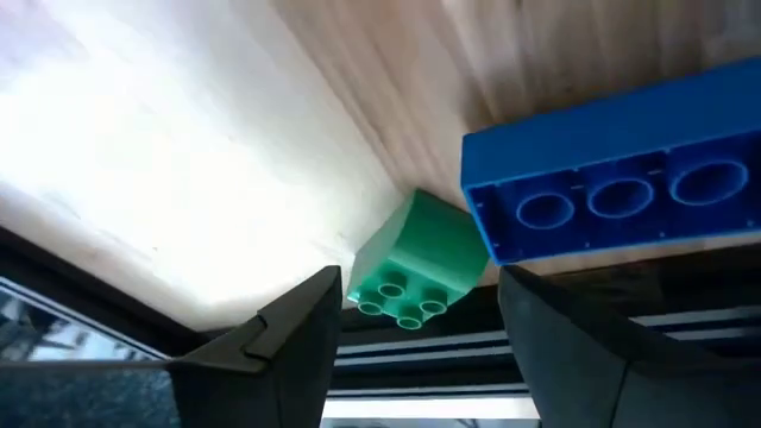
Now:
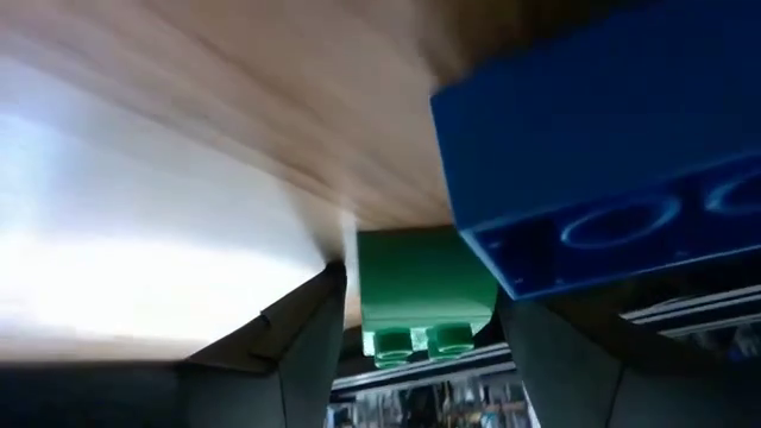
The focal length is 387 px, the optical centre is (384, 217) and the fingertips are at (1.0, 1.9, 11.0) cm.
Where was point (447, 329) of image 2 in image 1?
[430, 289]
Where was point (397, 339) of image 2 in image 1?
[395, 278]
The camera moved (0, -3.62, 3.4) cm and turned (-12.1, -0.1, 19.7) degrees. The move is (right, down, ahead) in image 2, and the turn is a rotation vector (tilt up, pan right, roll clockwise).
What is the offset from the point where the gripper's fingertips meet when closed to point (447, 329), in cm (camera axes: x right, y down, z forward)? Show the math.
Match in image 1: (430, 289)
Lens distortion: small
With the camera's turn undone = (430, 289) rotated by (12.1, 0.1, -19.7) degrees = (438, 189)
Shift in y = 189 - 329 = -140 px
Pixels from centre = 189 - 217 = -28 px
Depth = (focal length · move down - pixels from centre · move ahead) / shift = (387 · (-3.62) - (-28) · 3.4) / (-140) = (-1400.94 - (-95.2)) / (-140) = -1305.74 / (-140) = 9.3 cm
Right of the camera = (x - centre x) · depth / focal length = (447 - 384) · 9.3 / 387 = 1.5 cm
Down from the camera = (y - centre y) · depth / focal length = (329 - 217) · 9.3 / 387 = 2.7 cm
Offset = (right, down, depth) - fingertips = (1.5, 2.7, 9.3) - (1.0, 1.9, 11.0) = (0.5, 0.8, -1.7) cm
Is that point where the fingertips would close? yes
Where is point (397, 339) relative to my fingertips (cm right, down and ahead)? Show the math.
Match in image 1: (395, 278)
Lens distortion: small
With the camera's turn undone = (395, 278) rotated by (12.1, 0.1, -19.7) degrees = (401, 190)
Shift in y = 190 - 339 = -149 px
Pixels from centre = 190 - 217 = -27 px
Depth = (focal length · move down - pixels from centre · move ahead) / shift = (387 · (-3.62) - (-27) · 3.4) / (-149) = (-1400.94 - (-91.8)) / (-149) = -1309.14 / (-149) = 8.8 cm
Right of the camera = (x - centre x) · depth / focal length = (397 - 384) · 8.8 / 387 = 0.3 cm
Down from the camera = (y - centre y) · depth / focal length = (339 - 217) · 8.8 / 387 = 2.8 cm
Offset = (right, down, depth) - fingertips = (0.3, 2.8, 8.8) - (1.0, 1.9, 11.0) = (-0.7, 0.9, -2.2) cm
Is that point where the fingertips would close? yes
